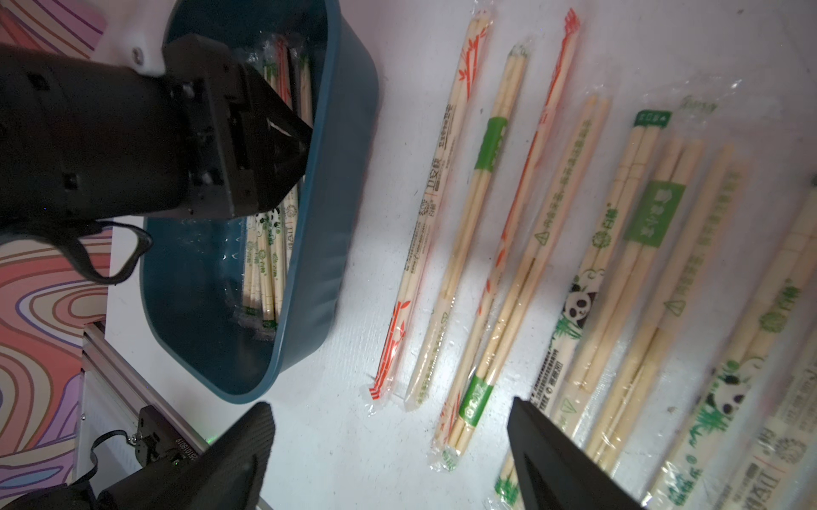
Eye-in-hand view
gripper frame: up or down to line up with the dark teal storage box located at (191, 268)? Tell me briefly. It's down in the gripper's frame.
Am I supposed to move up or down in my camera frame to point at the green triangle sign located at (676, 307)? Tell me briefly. Up, in the camera frame.
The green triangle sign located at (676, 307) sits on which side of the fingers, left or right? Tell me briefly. Right, that's it.
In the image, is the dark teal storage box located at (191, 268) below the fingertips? No.
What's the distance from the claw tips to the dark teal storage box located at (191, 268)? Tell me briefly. Estimated at 25.7 centimetres.
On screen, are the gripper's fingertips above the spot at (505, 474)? Yes.
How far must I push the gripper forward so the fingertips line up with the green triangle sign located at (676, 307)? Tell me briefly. Roughly 4.4 centimetres.
